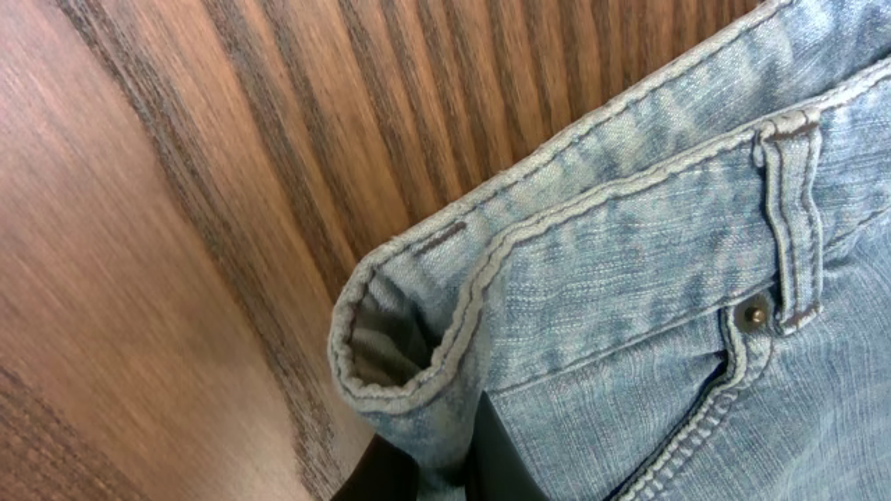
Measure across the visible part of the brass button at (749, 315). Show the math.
Physical span ≈ 1.1 cm
Endpoints: (735, 323), (769, 306)
Span in pixels = √((769 − 735)² + (323 − 306)²) = 38 px
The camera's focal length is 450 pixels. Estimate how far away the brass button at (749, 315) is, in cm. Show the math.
Depth = focal length × physical span / span in pixels = 450 × 1.1 / 38 = 13.0 cm
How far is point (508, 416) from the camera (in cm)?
10.8
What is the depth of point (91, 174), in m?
0.072
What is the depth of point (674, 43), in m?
0.091
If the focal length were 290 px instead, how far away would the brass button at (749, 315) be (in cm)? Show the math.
Depth = focal length × physical span / span in pixels = 290 × 1.1 / 38 = 8.4 cm
